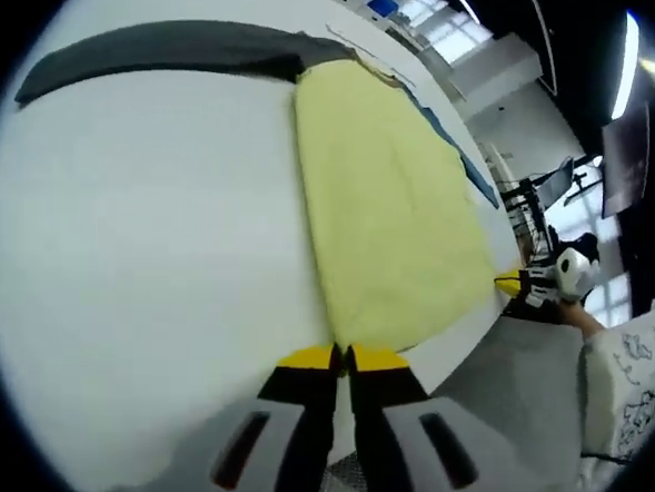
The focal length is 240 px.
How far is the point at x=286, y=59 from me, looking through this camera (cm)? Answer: About 17.2 centimeters.
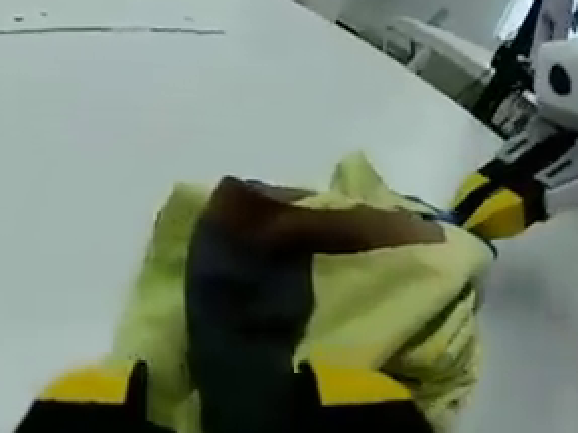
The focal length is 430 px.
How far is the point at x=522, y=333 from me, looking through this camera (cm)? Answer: About 29.0 centimeters.
